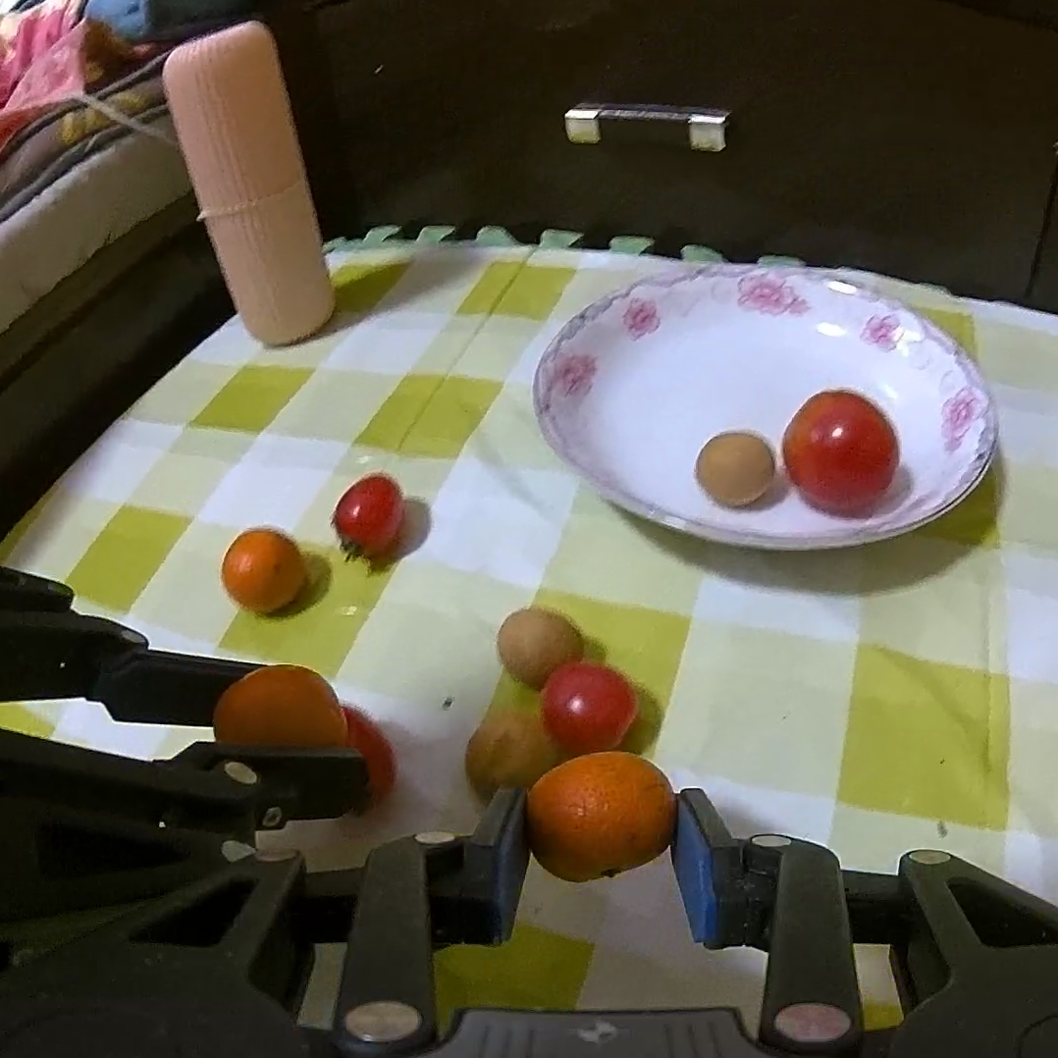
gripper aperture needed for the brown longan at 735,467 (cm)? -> It measures about 2.9 cm.
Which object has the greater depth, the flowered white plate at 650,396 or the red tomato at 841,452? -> The flowered white plate is the farther one.
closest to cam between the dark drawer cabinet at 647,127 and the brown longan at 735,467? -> Looks like the brown longan.
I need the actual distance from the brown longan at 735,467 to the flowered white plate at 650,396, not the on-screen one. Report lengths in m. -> It comes to 0.075 m.
